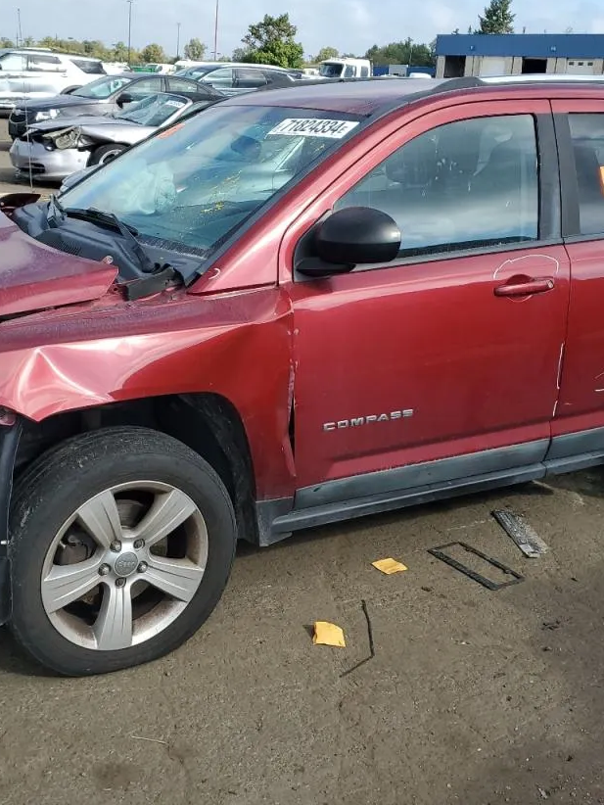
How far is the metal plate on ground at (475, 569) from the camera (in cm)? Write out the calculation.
Edge pixels: (428, 550), (522, 579)
Real size ≈ 40.4 cm
Apparent size = sqrt((522 - 428)^2 + (579 - 550)^2) = 98 px
Focal length ≈ 970 px
Distance from the camera = focal length * real size / apparent size = 970 * 40.4 / 98 = 399.9 cm
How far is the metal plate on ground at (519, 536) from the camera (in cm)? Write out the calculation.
Edge pixels: (501, 509), (540, 557)
Real size ≈ 27.4 cm
Apparent size = sqrt((540 - 501)^2 + (557 - 509)^2) = 62 px
Distance from the camera = focal length * real size / apparent size = 970 * 27.4 / 62 = 428.7 cm
